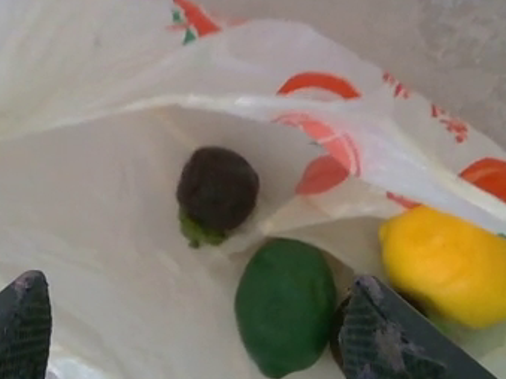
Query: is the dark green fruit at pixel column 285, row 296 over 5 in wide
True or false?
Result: False
